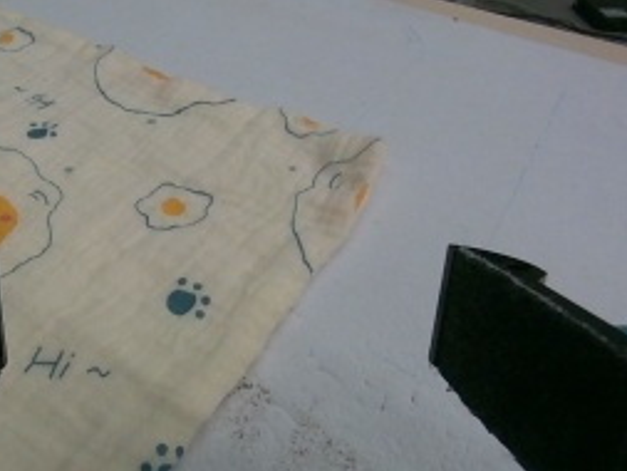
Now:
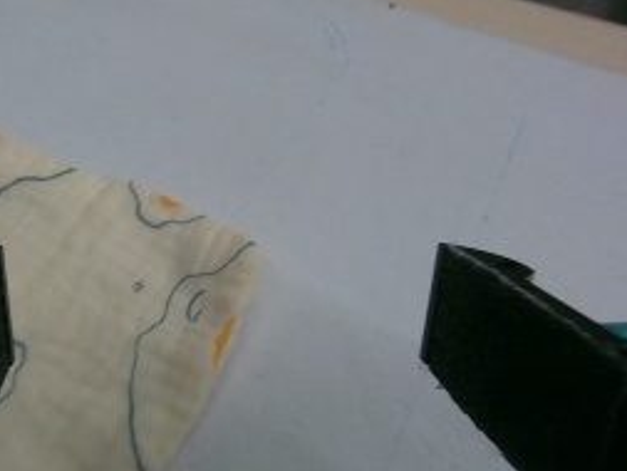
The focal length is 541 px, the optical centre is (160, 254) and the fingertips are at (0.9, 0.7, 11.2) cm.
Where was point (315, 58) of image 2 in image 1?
[402, 46]
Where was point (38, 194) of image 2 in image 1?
[210, 113]
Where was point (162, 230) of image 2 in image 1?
[305, 139]
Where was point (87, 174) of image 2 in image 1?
[245, 104]
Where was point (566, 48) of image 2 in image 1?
[589, 53]
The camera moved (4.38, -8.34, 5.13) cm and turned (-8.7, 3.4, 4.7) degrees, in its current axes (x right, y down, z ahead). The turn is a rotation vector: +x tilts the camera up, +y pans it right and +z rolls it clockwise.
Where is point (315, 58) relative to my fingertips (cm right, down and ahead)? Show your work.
In image 1: (402, 46)
Lens distortion: small
Without the rotation = (402, 46) rotated by (8.7, -3.4, -4.7) degrees = (359, -68)
Disparity in y = -68 − 58 = -126 px
Pixels from centre = -68 − 254 = -322 px
Depth = (focal length × move down − pixels from centre × move ahead) / disparity = (541 × (-8.34) − (-322) × 5.13) / (-126) = (-4511.94 − (-1651.86)) / (-126) = -2860.08 / (-126) = 22.7 cm
Right of the camera = (x − centre x) × depth / focal length = (315 − 160) × 22.7 / 541 = 6.5 cm
Down from the camera = (y − centre y) × depth / focal length = (58 − 254) × 22.7 / 541 = -8.2 cm
From the fingertips = (right, down, depth) − fingertips = (6.5, -8.2, 22.7) − (0.9, 0.7, 11.2) = (5.6, -8.9, 11.5) cm
Is that point where the fingertips would close? no
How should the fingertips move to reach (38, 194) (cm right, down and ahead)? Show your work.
In image 1: (210, 113)
Lens distortion: small
Without the rotation = (210, 113) rotated by (8.7, -3.4, -4.7) degrees = (164, 19)
Disparity in y = 19 − 194 = -175 px
Pixels from centre = 19 − 254 = -235 px
Depth = (focal length × move down − pixels from centre × move ahead) / disparity = (541 × (-8.34) − (-235) × 5.13) / (-175) = (-4511.94 − (-1205.55)) / (-175) = -3306.39 / (-175) = 18.9 cm
Right of the camera = (x − centre x) × depth / focal length = (38 − 160) × 18.9 / 541 = -4.3 cm
Down from the camera = (y − centre y) × depth / focal length = (194 − 254) × 18.9 / 541 = -2.1 cm
From the fingertips = (right, down, depth) − fingertips = (-4.3, -2.1, 18.9) − (0.9, 0.7, 11.2) = (-5.2, -2.8, 7.7) cm
Is that point where the fingertips would close? no
